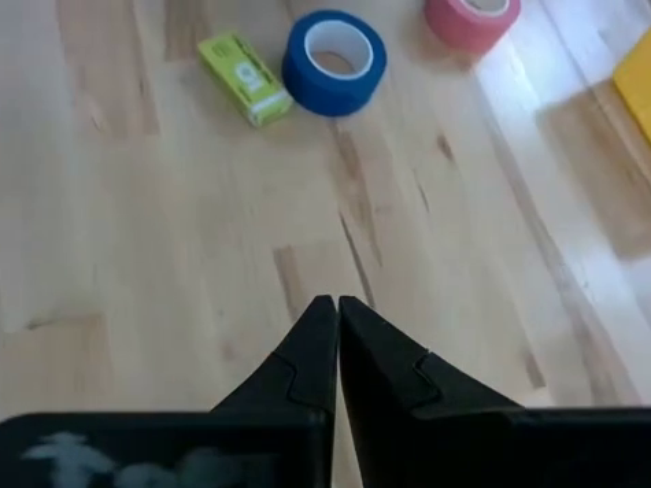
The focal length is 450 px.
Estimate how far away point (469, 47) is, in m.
0.31
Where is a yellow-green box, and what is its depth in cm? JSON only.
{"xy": [244, 77], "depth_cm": 26.0}
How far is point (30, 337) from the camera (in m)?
0.20
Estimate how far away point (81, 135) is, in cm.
23.8
